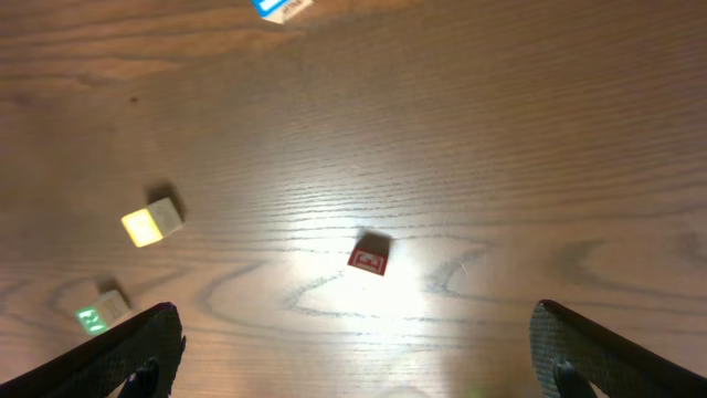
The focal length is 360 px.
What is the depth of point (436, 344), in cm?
31.9
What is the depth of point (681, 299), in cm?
25.9
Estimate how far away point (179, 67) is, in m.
0.28
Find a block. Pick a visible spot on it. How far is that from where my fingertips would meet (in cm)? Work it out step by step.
Where the fingertips would meet: pixel (349, 329), depth ≈ 9.5 cm
Block: pixel (152, 221), depth ≈ 30.4 cm
Ahead = object depth - fingertip depth = 30.4 - 9.5 = 20.9 cm
Right of the fingertips ≈ -16.8 cm
Down from the fingertips ≈ -1.4 cm
Total distance = √(ahead² + right² + down²) = √(20.9² + (-16.8)² + (-1.4)²) = 26.9 cm
